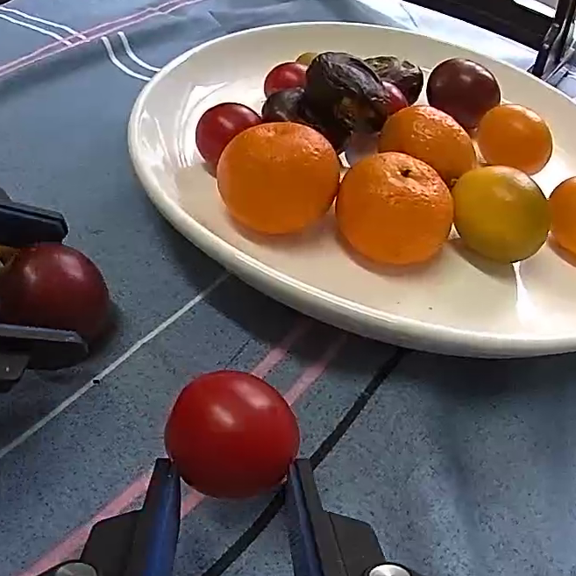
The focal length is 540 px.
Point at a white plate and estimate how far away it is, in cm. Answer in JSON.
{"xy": [457, 306], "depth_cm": 18.4}
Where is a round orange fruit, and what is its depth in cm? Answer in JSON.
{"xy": [423, 131], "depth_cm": 19.7}
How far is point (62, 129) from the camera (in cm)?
27.3
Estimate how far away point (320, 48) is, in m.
0.291
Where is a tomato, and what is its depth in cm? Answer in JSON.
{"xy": [232, 432], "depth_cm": 11.6}
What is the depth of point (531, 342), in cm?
13.8
